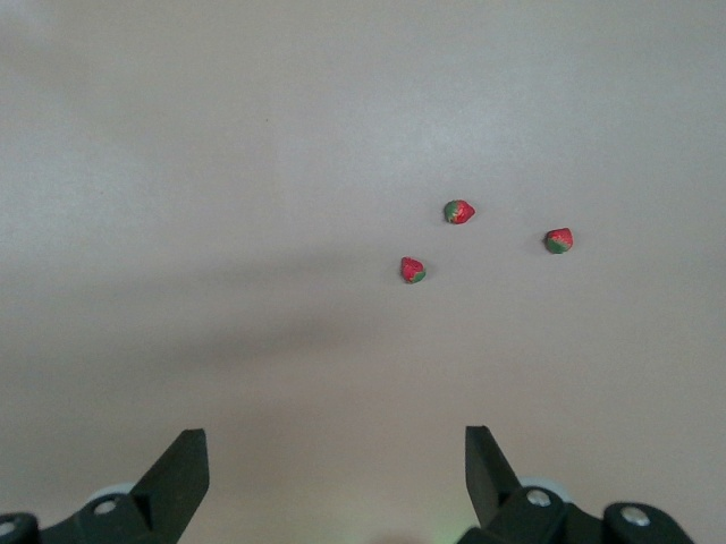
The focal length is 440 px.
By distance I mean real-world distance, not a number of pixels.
| measured distance pixel [61, 322] to pixel [440, 470] | 0.600 meters |
| measured distance pixel [176, 125] to pixel [614, 221] | 0.599 meters |
| est. distance pixel [526, 107] to pixel [283, 442] | 0.587 meters |
